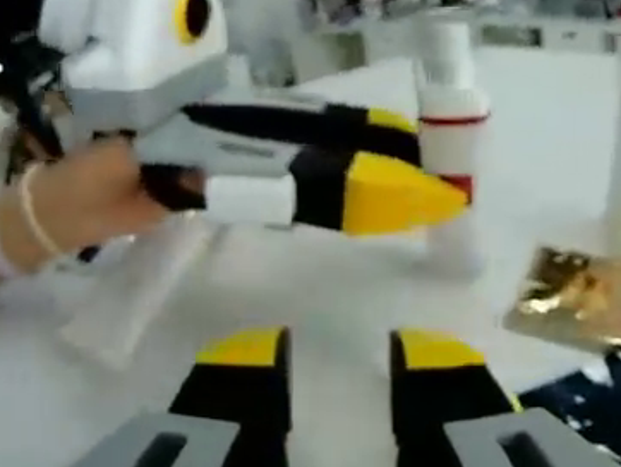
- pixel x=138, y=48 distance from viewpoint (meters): 0.114
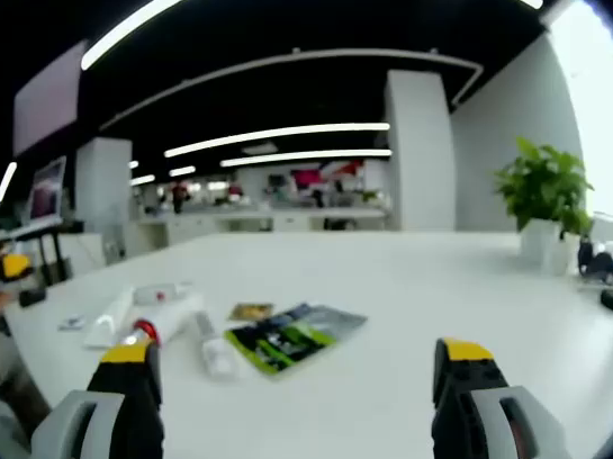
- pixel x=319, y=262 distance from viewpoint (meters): 0.629
